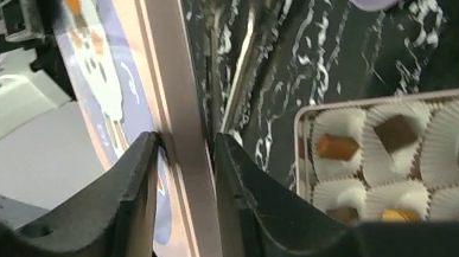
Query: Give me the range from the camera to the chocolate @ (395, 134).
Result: 38.3 cm.
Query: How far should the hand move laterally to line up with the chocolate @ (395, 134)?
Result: Right by 17.2 cm.
